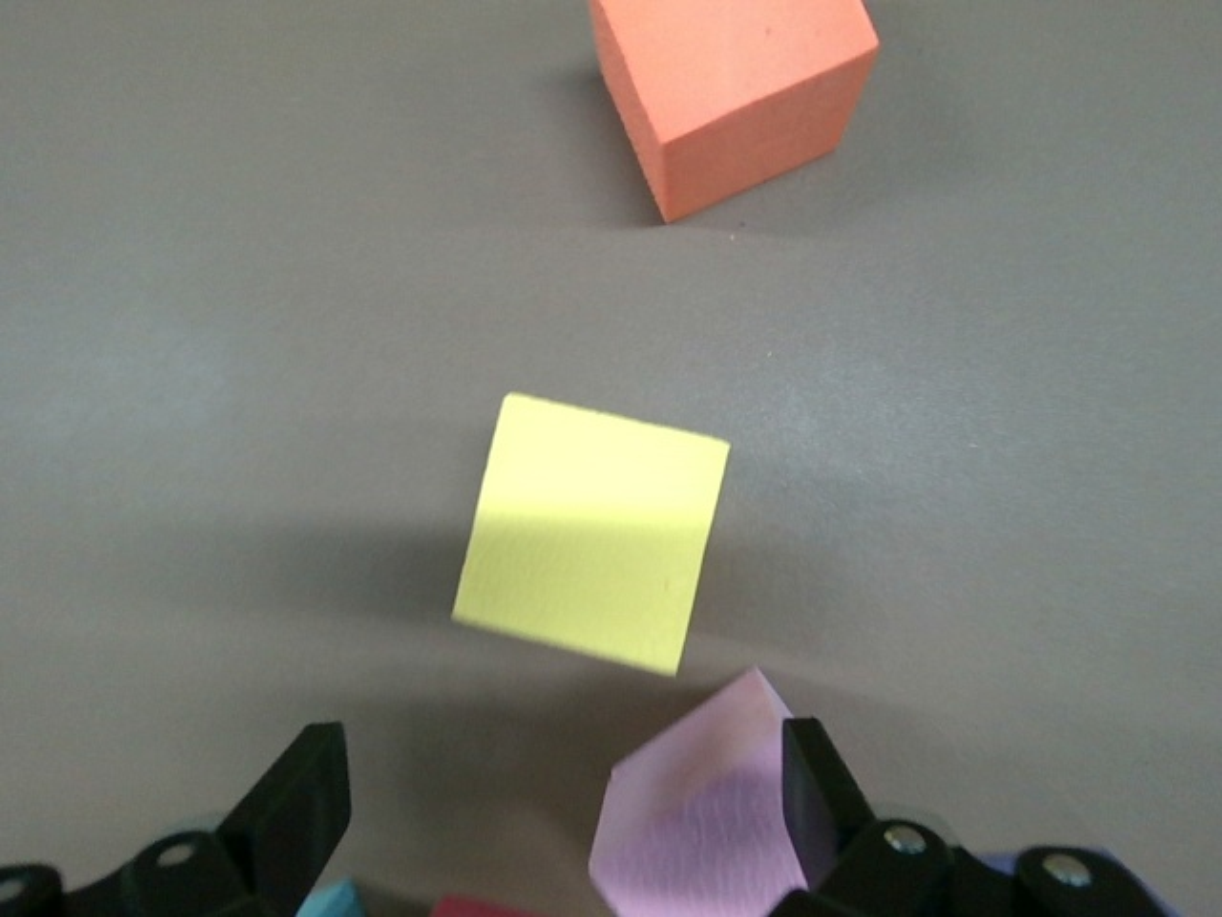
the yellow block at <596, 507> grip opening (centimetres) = 5.9
